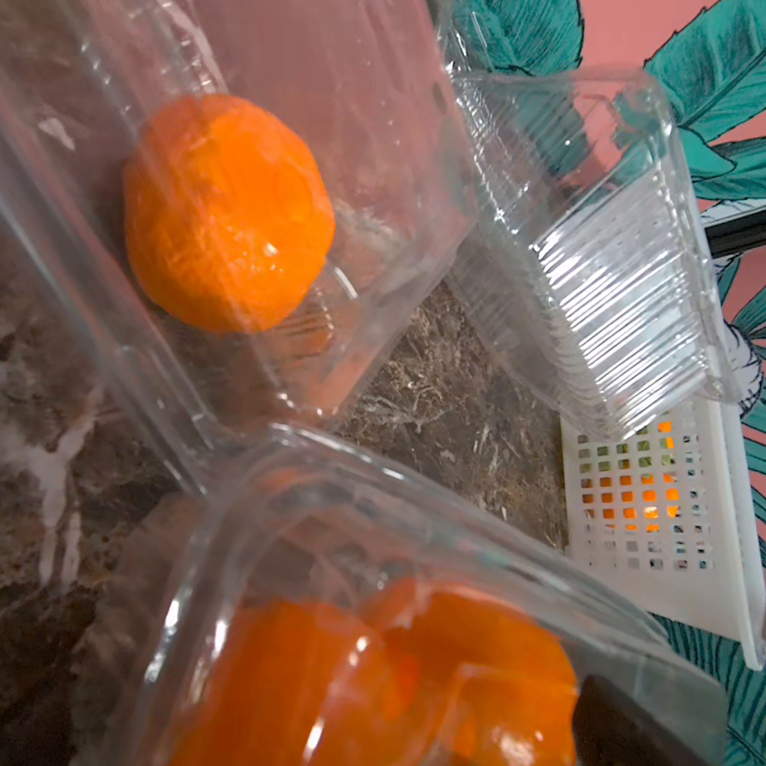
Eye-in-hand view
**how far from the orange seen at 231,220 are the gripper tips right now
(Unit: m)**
0.104

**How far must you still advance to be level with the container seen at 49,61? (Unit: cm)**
9.5

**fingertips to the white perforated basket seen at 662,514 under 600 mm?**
yes

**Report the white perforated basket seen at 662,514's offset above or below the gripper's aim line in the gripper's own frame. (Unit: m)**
down: 0.118

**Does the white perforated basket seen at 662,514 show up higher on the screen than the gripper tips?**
yes

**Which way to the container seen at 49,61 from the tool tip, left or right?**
left

